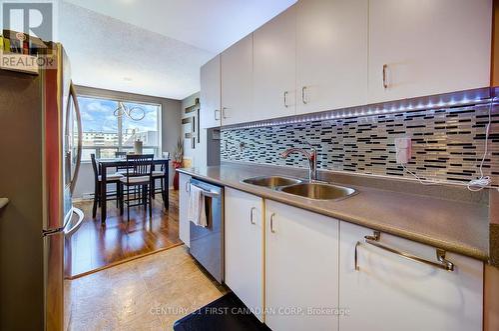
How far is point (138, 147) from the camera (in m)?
3.834
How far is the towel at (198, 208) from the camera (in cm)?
174.5
